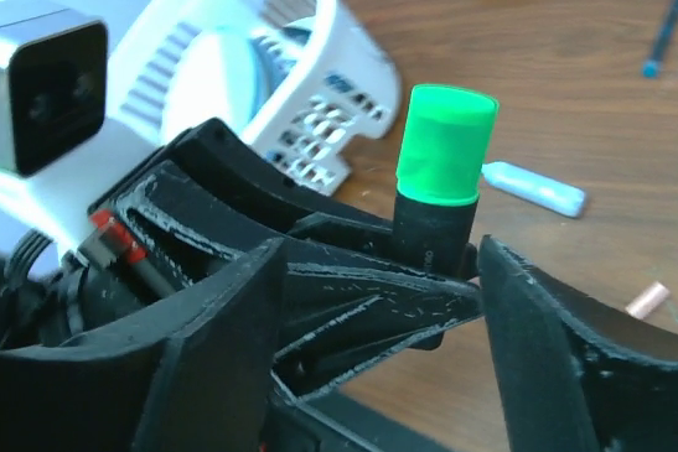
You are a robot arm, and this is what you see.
Based on the image, should the gripper go left or right to approach the green cap at pixel (451, 120)? Answer: Right.
If the gripper moves 0.53 inches forward, will its fingertips overshoot the green cap at pixel (451, 120)? Answer: Nope.
